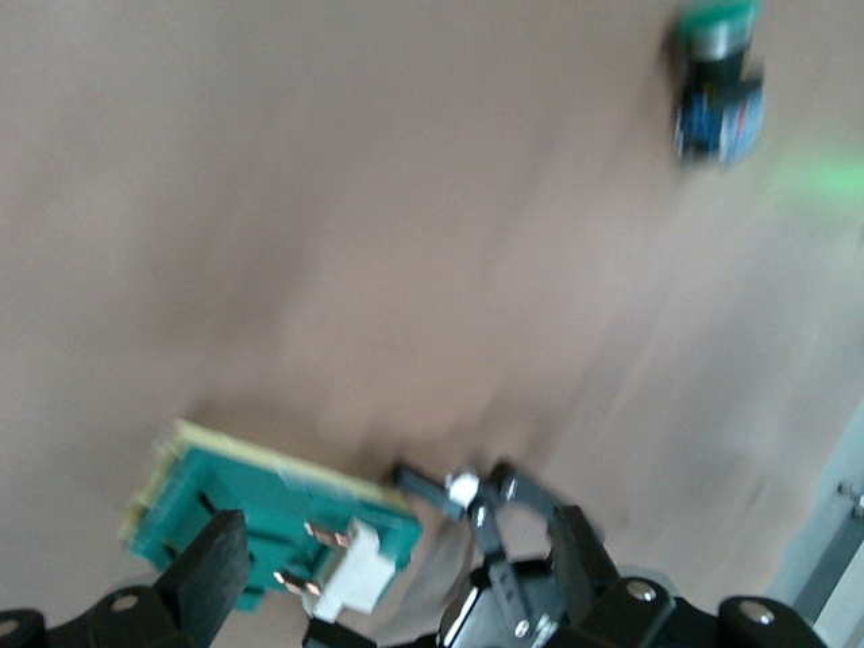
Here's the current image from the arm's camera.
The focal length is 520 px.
Q1. How far must you still advance to be level with the lever seen at (355, 578)? No need to be exact. Reply in plain English.
A1. Moving straight along its axis, the tool tip reaches the level of the lever seen at (355, 578) after 0.05 m.

Q2. Homework: in the wrist camera image, how far above or below the gripper axis is the lever seen at (355, 578)? No need to be exact. Reply in plain English.
A2. Seen from the wrist camera, the lever seen at (355, 578) sits off the gripper axis vertically, at 0.05 m down.

Q3. Are the gripper and the load switch seen at (304, 502) aligned to within 0.03 m?
A3. No.

Q4. The lever seen at (355, 578) sits on which side of the fingers, left or right? Reply in plain English.
A4. The lateral correction needed for the lever seen at (355, 578) is to the left.

Q5. How far is it, along the gripper's heading, from the fingertips to the load switch seen at (304, 502)? No need to be exact. Reply in plain English.
A5. The forward offset of the load switch seen at (304, 502) from the gripper's fingertips along the gripper's axis is 0.04 m.

